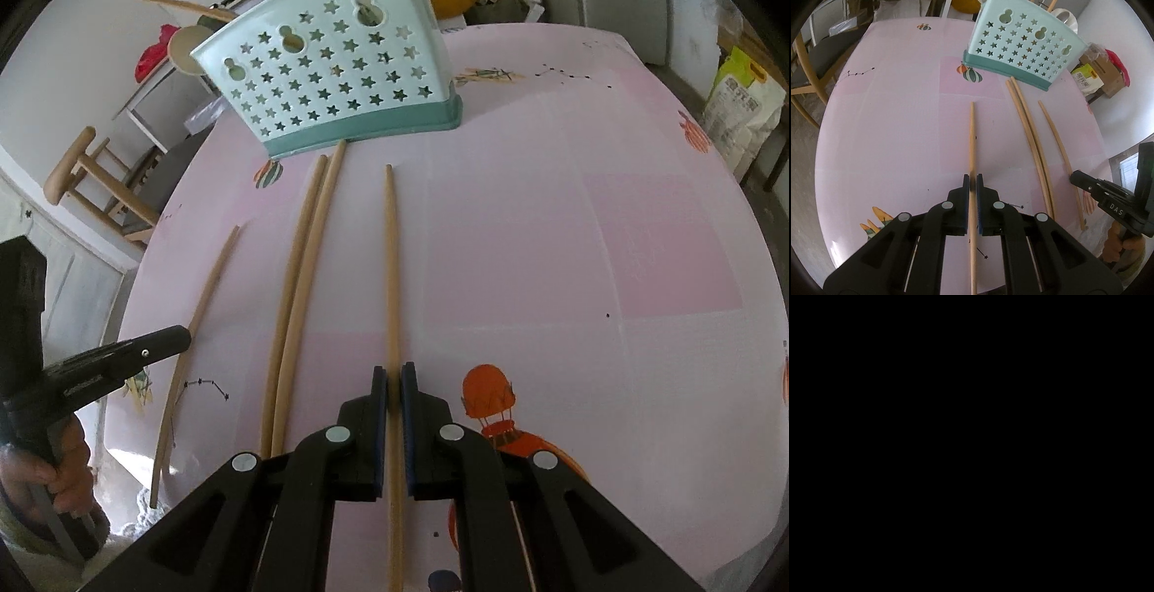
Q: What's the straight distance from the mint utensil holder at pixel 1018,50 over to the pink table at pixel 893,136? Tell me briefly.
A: 217 millimetres
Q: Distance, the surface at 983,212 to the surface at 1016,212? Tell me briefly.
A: Roughly 20 millimetres in a straight line.
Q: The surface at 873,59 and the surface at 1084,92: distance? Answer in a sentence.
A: I get 1410 millimetres.
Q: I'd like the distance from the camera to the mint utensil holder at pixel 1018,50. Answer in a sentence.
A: The depth is 179 millimetres.
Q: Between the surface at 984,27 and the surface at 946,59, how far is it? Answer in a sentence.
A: I'd say 86 millimetres.
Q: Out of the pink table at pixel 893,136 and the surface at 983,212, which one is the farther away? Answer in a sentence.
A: My answer is the pink table at pixel 893,136.
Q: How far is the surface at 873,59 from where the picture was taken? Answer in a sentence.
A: The depth is 162 millimetres.
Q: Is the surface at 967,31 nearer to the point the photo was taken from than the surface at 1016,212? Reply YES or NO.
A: NO.
